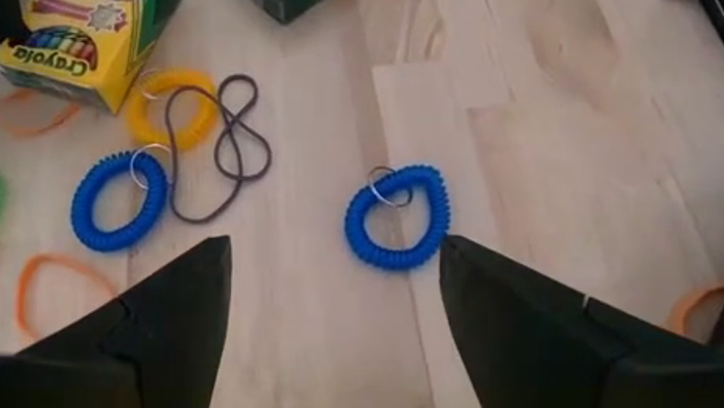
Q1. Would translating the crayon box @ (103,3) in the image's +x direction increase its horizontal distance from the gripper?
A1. no

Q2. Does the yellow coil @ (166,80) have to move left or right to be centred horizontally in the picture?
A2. right

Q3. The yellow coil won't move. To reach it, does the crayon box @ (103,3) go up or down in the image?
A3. down

